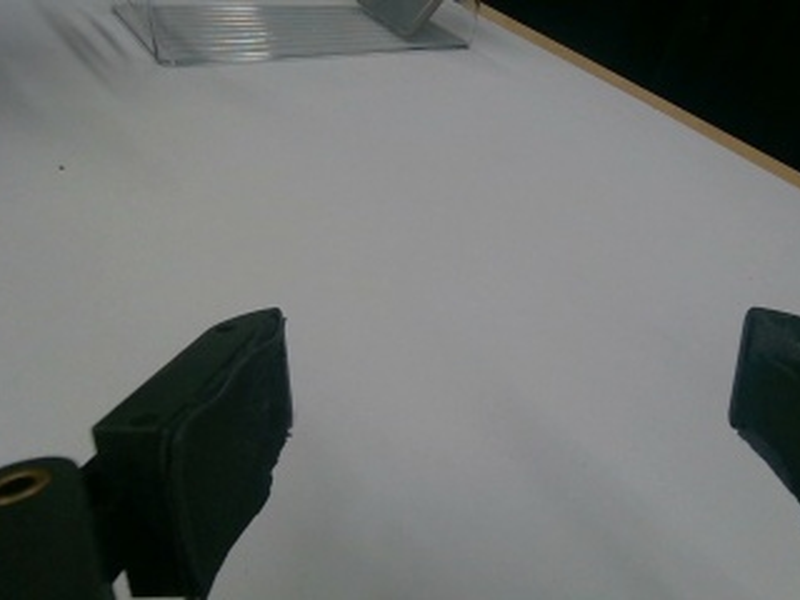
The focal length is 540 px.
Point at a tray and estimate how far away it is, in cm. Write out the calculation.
Pixel: (281, 31)
Endpoints: (133, 33), (473, 33)
Size in pixels = 473 − 133 = 340 px
Physical size ≈ 25.1 cm
Distance from the camera = focal length × physical size / size in pixels = 540 × 25.1 / 340 = 39.9 cm
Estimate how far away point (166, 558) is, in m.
0.061
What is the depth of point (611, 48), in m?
1.461
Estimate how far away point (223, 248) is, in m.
0.218
